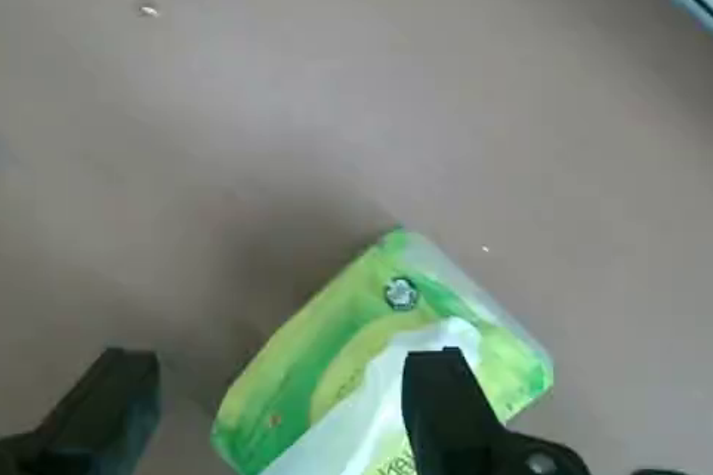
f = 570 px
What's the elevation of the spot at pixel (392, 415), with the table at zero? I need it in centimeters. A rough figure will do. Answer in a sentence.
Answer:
The spot at pixel (392, 415) is 7cm above the table.
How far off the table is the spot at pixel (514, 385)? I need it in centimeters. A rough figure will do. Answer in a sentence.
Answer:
The spot at pixel (514, 385) is 6cm above the table.
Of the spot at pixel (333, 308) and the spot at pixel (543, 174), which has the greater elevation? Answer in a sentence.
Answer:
The one that's higher is the spot at pixel (333, 308).
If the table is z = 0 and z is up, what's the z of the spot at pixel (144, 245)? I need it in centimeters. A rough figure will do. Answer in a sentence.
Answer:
Relative to the table, the height of the spot at pixel (144, 245) is 0cm.
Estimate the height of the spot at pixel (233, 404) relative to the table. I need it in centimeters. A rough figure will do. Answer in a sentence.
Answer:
The spot at pixel (233, 404) is 4cm above the table.
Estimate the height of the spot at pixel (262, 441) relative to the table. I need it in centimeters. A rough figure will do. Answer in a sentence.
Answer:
Relative to the table, the height of the spot at pixel (262, 441) is 5cm.
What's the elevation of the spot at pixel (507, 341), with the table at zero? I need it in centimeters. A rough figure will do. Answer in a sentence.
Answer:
Measured up from the table, the spot at pixel (507, 341) is at 6cm.
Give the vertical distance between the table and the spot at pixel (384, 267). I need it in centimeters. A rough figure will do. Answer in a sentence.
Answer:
The spot at pixel (384, 267) is 5cm above the table.
